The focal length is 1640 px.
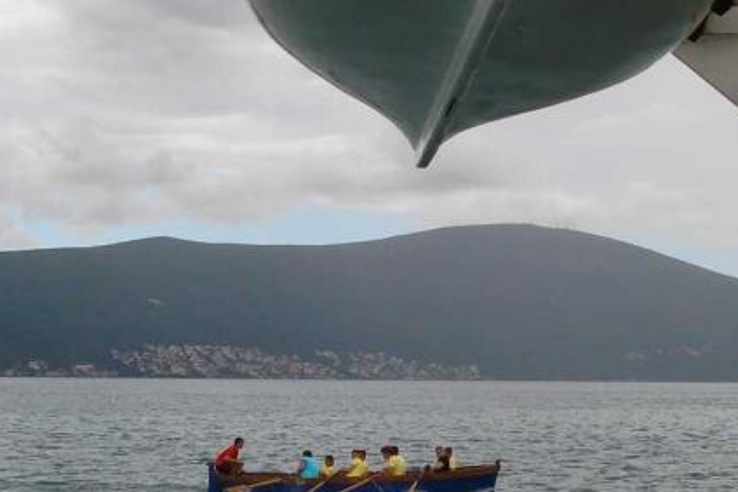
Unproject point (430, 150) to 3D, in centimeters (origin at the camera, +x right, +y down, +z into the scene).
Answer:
(38, -58, 1001)

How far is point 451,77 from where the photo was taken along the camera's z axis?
8553 millimetres

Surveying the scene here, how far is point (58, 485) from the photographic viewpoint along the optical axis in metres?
55.1

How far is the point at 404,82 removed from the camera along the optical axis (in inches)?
358

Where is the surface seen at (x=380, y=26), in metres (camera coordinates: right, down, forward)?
(0.06, -1.11, 8.33)

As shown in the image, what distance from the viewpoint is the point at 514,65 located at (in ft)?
27.2

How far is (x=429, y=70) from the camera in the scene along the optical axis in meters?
8.71

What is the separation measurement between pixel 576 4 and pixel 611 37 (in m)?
0.51

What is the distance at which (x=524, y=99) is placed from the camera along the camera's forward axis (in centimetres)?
892

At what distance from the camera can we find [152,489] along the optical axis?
5414cm

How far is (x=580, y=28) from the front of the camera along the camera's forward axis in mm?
7823

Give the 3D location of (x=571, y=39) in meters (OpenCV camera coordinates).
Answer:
(0.98, -1.00, 7.90)

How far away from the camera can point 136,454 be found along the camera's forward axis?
77.7 metres
